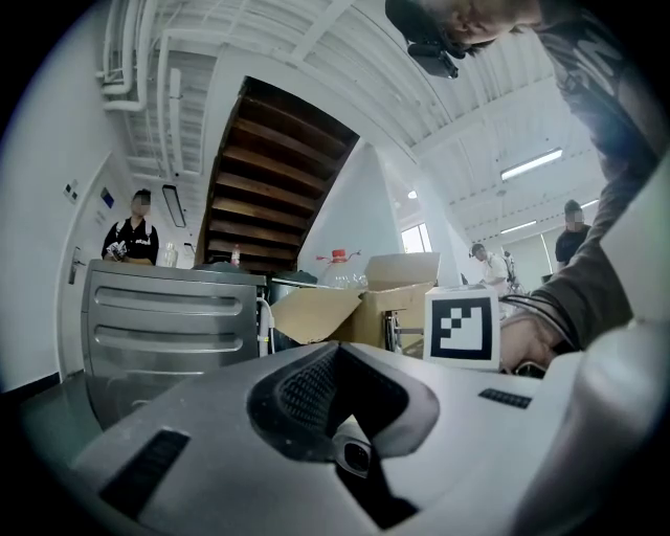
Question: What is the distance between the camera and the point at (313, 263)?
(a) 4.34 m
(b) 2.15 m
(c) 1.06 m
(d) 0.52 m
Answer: b

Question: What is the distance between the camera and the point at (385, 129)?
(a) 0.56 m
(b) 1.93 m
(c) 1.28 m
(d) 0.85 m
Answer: c

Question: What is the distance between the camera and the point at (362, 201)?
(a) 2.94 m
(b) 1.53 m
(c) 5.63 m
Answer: b

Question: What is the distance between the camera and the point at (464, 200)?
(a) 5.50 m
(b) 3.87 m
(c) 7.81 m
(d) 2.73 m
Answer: d

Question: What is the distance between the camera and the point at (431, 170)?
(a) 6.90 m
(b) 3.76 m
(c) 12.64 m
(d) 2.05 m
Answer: d

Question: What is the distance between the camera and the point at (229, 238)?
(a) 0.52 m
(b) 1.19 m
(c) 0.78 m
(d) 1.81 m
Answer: d

